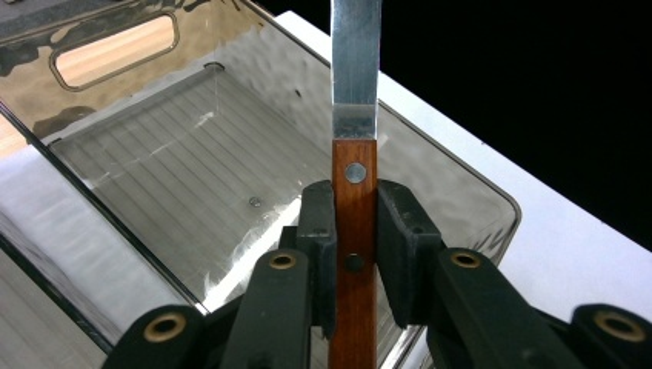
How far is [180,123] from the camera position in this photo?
26.2cm

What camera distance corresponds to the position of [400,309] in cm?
7.8

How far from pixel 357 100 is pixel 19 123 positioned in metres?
0.161

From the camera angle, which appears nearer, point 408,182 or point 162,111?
point 408,182

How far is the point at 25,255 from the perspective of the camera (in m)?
0.125

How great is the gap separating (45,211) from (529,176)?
381mm

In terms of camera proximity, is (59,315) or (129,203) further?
(129,203)

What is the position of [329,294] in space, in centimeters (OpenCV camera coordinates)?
(0.1, 2.5, 7.5)

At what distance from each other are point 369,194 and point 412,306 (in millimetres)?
31

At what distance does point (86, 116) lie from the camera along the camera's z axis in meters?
0.240

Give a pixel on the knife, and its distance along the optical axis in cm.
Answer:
(354, 154), 9.1 cm

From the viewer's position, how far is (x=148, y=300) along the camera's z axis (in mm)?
191

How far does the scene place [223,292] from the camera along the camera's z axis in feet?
0.663

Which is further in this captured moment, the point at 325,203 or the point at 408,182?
the point at 408,182

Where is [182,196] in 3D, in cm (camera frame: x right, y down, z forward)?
(-10.0, 0.8, 23.1)

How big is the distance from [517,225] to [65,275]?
0.252m

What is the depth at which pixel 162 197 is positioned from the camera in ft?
0.748

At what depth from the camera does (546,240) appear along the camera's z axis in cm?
27.9
